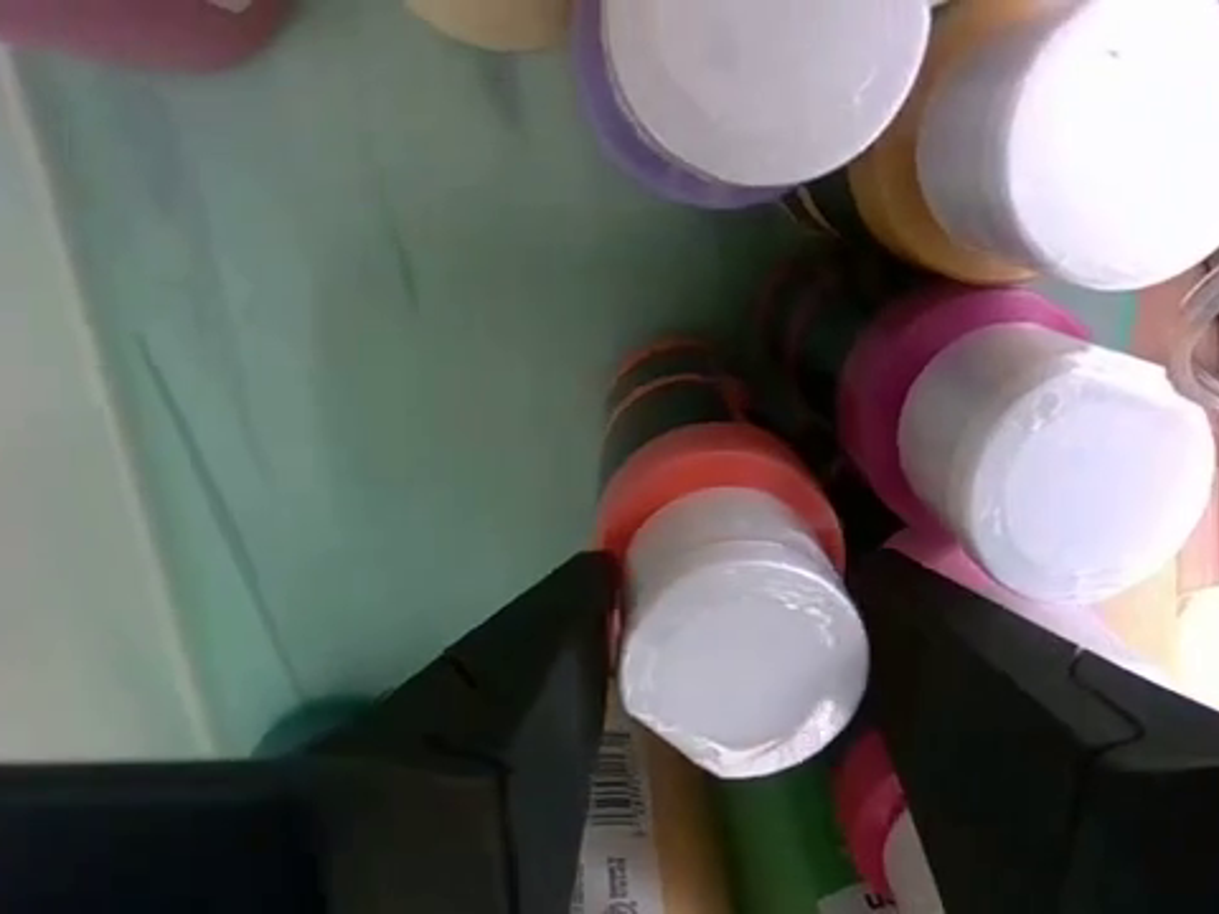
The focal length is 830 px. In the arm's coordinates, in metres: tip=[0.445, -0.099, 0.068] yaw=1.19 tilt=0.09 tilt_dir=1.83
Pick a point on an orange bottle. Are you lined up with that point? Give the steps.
Orange bottle: at (717, 478)
Spot straight below the gripper: (753, 591)
Gap right in the picture ≈ -0.006 m
Gap up in the picture ≈ 0.017 m
Picture right, in the arm's axes = (cos(yaw), sin(yaw)) = (cos(1.19), sin(1.19)) = (0.372, 0.928)
Picture up, in the arm's axes = (-sin(yaw), cos(yaw)) = (-0.928, 0.372)
Move = gap right × picture right + gap up × picture up = -0.006 × (0.372, 0.928) + 0.017 × (-0.928, 0.372) = (-0.018, 0.001) m
Target = tip + move = (0.445, -0.099) + (-0.018, 0.001) = (0.427, -0.098) m
Length of the move = √((-0.018)² + 0.001²) = 0.018 m
Lined up (within 0.02 m)? 0.018 < 0.02, so yes
